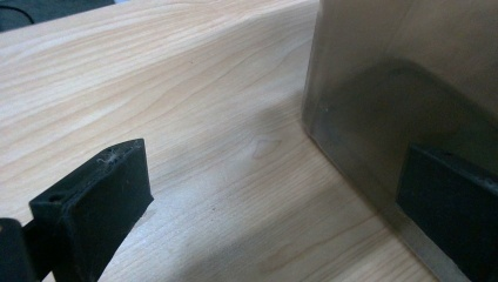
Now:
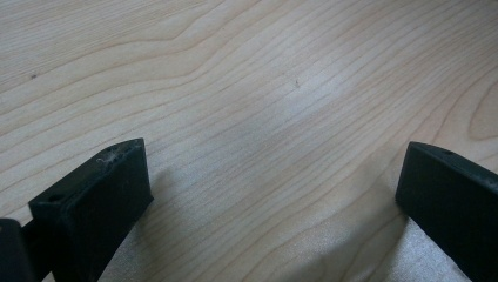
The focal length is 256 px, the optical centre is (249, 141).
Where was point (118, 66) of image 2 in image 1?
out of view
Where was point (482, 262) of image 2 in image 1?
on the gripper
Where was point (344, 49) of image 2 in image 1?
out of view
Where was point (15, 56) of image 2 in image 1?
out of view
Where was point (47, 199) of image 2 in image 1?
on the gripper
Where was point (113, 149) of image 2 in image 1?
on the gripper
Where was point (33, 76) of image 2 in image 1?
out of view
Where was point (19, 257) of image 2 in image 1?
on the gripper
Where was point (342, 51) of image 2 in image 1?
out of view
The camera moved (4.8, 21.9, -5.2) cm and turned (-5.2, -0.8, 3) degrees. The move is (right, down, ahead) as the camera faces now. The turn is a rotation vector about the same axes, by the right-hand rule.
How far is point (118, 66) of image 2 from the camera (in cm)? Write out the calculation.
In image 1: out of view, so can't triangulate
Depth by eye ≈ 12.1 cm
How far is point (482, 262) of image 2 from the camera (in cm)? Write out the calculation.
In image 1: it moves with the camera, so can't triangulate
Depth by eye ≈ 6.0 cm
